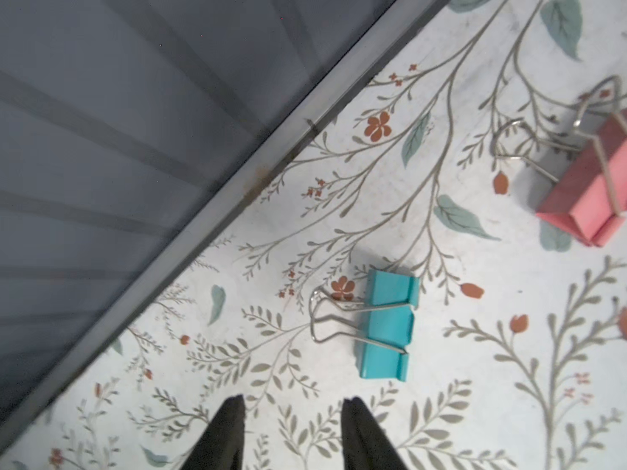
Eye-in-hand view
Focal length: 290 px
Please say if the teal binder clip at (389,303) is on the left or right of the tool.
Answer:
right
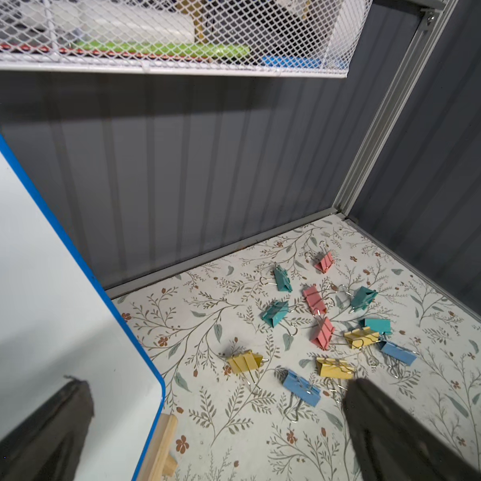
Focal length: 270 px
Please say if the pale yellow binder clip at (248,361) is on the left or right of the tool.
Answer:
right
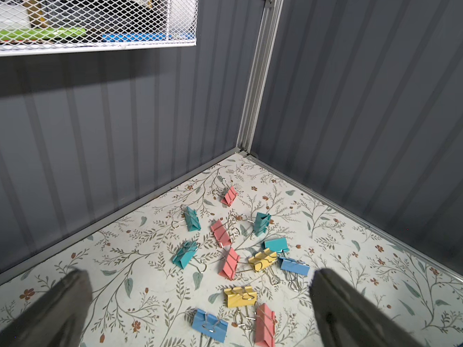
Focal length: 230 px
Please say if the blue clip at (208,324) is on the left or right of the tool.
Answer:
right
